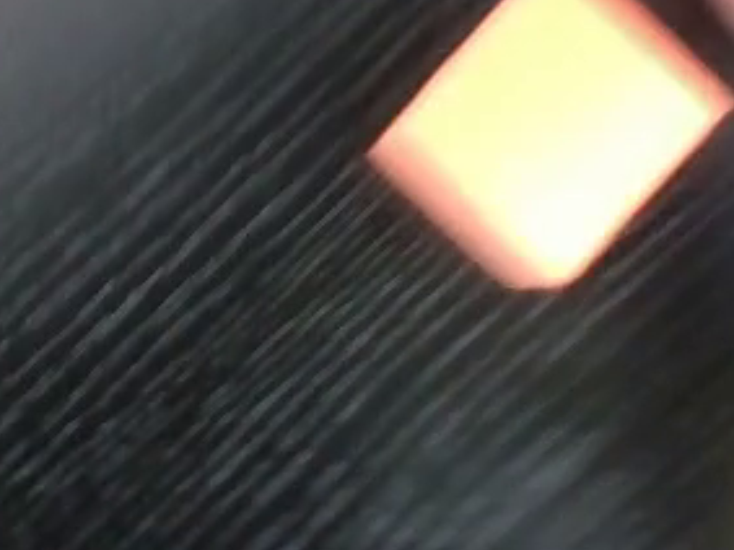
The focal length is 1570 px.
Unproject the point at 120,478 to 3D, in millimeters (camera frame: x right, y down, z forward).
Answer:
(-46, 38, 293)

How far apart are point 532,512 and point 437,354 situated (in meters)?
0.036

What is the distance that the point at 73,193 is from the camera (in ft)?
0.965

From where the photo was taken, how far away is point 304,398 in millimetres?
298

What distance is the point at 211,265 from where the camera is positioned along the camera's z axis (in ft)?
0.973

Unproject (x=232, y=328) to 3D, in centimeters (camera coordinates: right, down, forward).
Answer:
(-2.5, 1.0, 29.6)

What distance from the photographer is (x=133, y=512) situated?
293mm

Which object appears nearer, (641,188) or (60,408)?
(641,188)

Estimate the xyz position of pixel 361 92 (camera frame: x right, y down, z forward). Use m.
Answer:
(-0.001, -0.035, 0.300)

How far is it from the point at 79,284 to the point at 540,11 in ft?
0.329

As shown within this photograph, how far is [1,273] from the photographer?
29.2 cm

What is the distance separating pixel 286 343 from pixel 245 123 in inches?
1.67

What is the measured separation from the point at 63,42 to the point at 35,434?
7.3 cm

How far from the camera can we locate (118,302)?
11.59 inches

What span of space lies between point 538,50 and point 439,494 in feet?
0.298

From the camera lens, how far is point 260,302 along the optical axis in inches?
11.69

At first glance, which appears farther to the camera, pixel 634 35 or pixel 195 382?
pixel 195 382

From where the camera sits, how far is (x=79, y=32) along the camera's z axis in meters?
0.295

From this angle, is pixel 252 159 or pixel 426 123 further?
pixel 252 159

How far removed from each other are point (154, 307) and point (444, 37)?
7.5cm

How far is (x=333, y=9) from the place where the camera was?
0.300 metres
